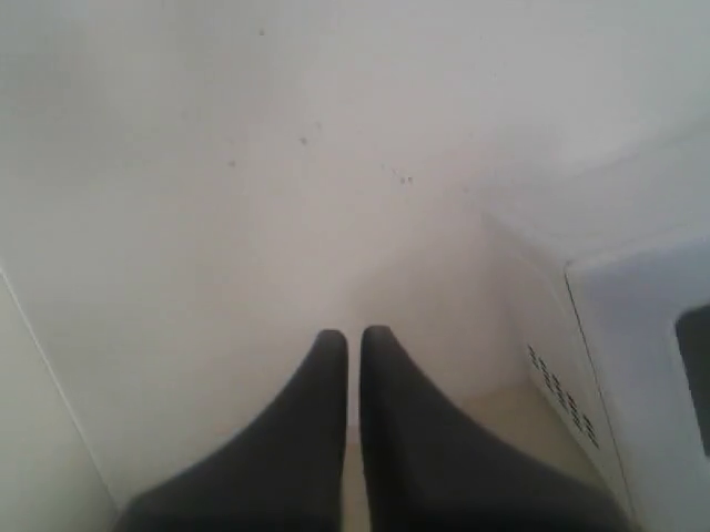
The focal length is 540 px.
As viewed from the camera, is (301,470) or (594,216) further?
(594,216)

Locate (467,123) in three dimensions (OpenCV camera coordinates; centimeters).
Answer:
(12.3, -12.6, 58.7)

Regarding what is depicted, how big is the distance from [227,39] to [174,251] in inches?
9.50

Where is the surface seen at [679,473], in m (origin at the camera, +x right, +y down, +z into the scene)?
(0.242, 0.173, 0.409)

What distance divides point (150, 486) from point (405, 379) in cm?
76.3

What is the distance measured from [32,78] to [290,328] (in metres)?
0.388

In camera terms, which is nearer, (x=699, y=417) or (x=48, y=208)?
(x=699, y=417)

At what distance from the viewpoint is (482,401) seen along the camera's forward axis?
0.700 meters

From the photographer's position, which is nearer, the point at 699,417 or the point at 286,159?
the point at 699,417

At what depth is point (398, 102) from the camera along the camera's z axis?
0.580 meters

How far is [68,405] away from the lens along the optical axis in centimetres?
69.5

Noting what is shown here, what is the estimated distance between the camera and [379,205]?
0.614 meters

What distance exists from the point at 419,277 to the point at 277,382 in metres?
0.225

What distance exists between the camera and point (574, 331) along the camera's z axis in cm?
42.4

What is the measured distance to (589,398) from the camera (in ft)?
1.459

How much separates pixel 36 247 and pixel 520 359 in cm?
59.1

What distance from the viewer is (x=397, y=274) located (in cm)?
64.1

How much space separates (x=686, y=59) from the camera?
56.6 cm

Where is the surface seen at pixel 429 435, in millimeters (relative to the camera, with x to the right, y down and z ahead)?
(10, 26, 74)

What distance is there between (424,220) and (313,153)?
0.477ft

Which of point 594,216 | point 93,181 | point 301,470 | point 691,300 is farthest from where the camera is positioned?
point 93,181

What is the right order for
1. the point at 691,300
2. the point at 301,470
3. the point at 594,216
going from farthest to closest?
1. the point at 594,216
2. the point at 691,300
3. the point at 301,470

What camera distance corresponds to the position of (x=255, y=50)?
56.7cm
